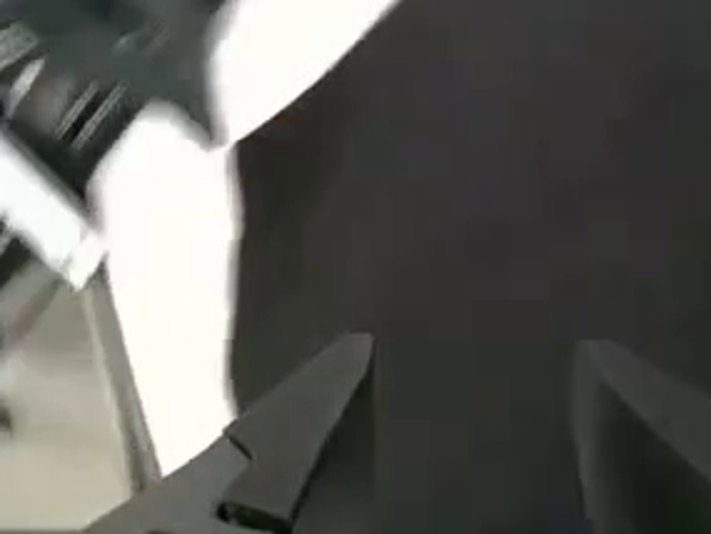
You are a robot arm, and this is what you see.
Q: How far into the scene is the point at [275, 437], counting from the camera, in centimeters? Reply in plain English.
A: The distance from the camera to the point at [275, 437] is 7.4 cm.
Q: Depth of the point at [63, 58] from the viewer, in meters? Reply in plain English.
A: Relative to the camera, the point at [63, 58] sits at a depth of 0.273 m.
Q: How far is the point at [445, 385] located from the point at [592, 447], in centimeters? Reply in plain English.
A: The point at [445, 385] and the point at [592, 447] are 16.0 cm apart.
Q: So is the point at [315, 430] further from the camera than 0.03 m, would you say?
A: yes
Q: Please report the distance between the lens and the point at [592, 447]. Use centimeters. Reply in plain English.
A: The distance from the camera to the point at [592, 447] is 9.4 cm.
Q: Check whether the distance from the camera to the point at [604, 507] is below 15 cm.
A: yes
